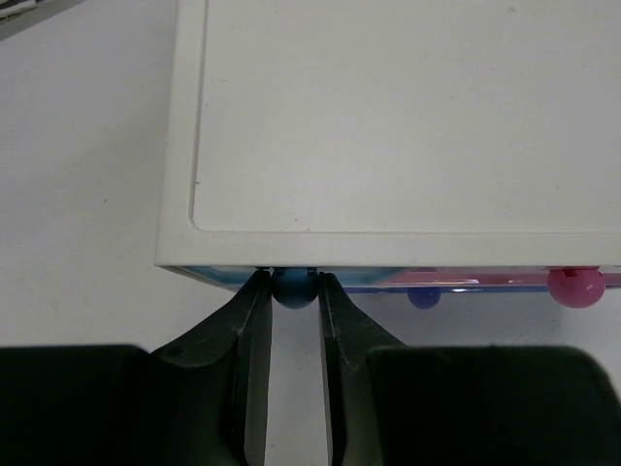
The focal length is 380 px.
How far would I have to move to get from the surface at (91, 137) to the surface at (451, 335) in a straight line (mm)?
298 mm
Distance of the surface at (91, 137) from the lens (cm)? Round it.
28 cm
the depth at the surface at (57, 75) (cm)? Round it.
29 cm
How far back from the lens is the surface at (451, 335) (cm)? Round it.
26 cm
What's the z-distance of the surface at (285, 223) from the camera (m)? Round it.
0.11 m
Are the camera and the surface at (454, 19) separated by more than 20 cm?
nope
